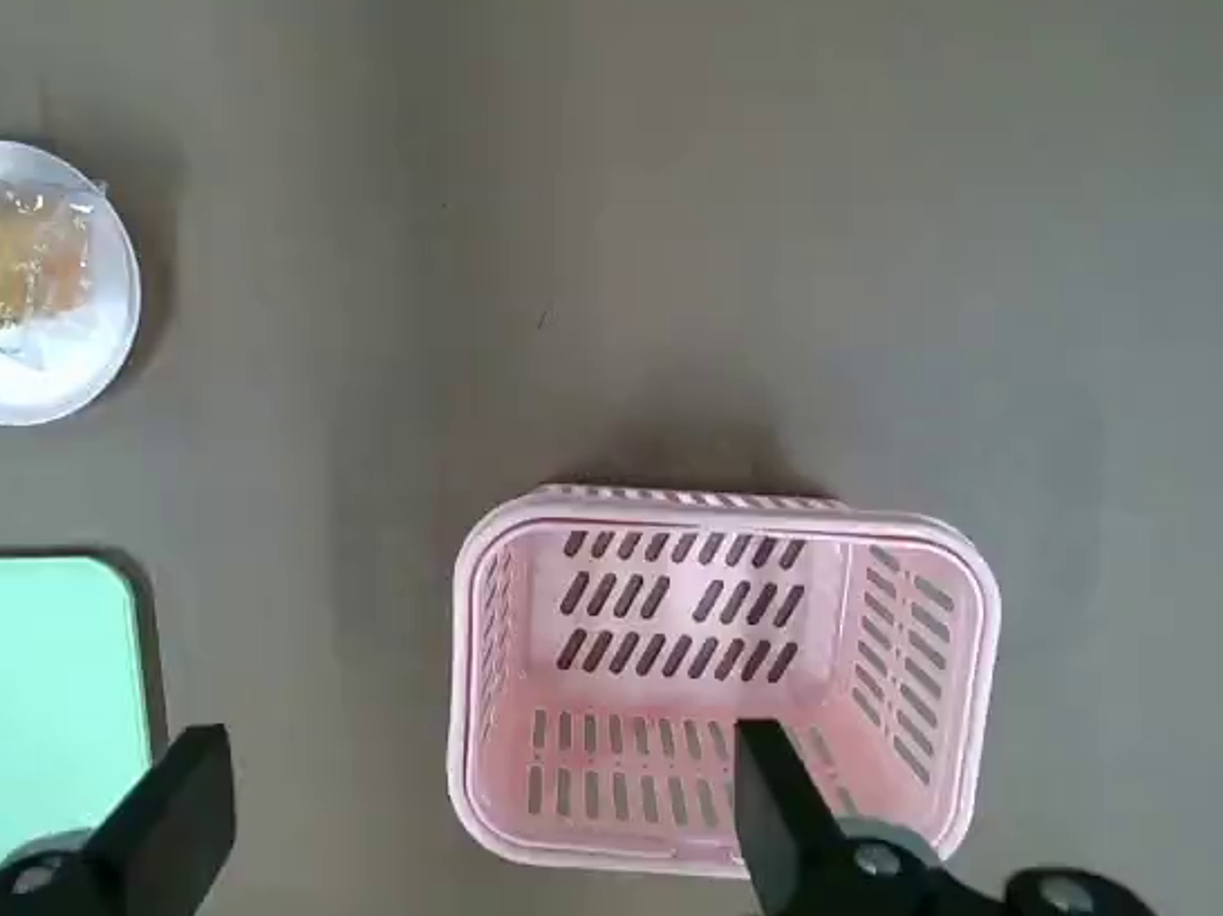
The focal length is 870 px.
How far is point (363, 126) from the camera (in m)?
0.555
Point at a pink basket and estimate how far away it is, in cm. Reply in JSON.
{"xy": [632, 621], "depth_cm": 59.8}
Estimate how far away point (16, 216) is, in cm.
49.6
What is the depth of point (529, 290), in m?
0.566
